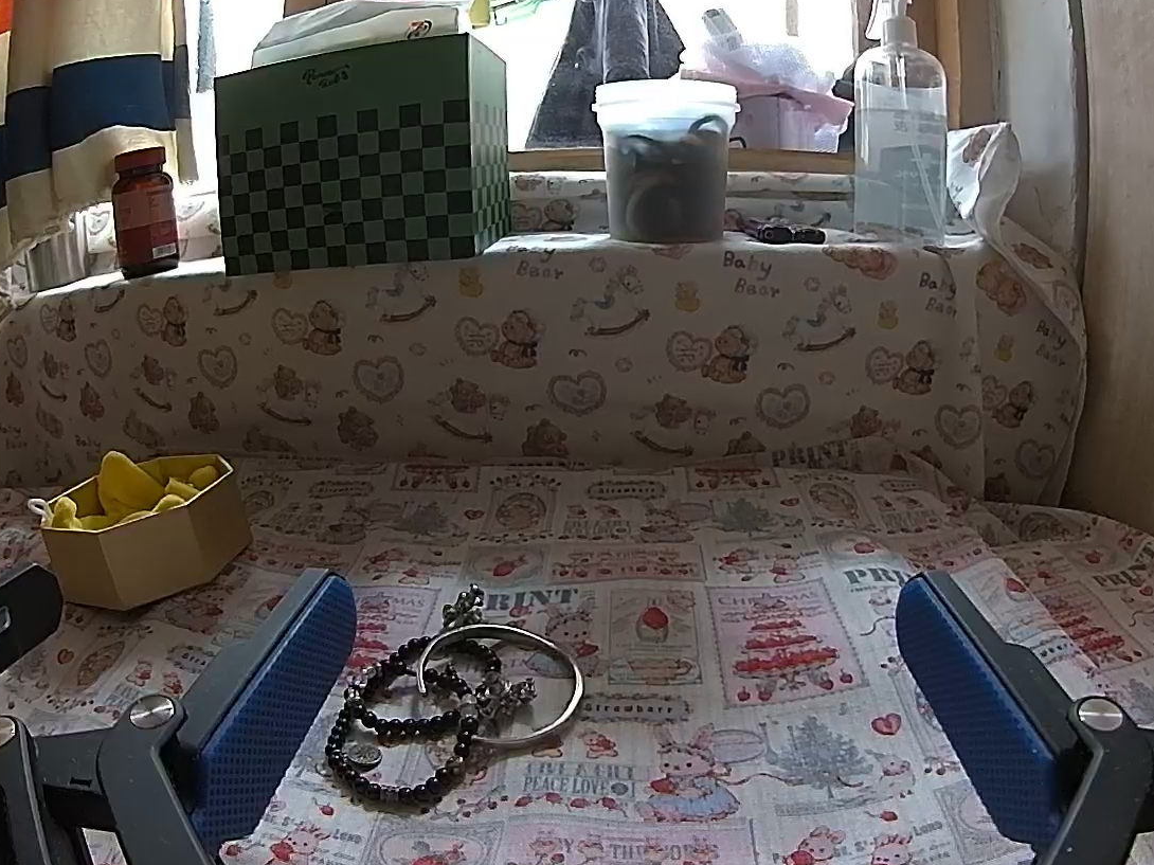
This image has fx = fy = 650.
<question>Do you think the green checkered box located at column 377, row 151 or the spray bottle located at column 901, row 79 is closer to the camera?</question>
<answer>the green checkered box</answer>
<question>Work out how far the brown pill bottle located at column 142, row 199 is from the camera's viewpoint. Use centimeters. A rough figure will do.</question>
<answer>about 39 centimeters</answer>
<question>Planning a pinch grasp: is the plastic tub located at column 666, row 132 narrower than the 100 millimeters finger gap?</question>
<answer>yes</answer>
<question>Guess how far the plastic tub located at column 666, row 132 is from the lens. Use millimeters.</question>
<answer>about 379 millimeters</answer>
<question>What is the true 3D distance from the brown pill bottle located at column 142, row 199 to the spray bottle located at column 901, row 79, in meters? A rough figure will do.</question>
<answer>about 0.58 meters</answer>
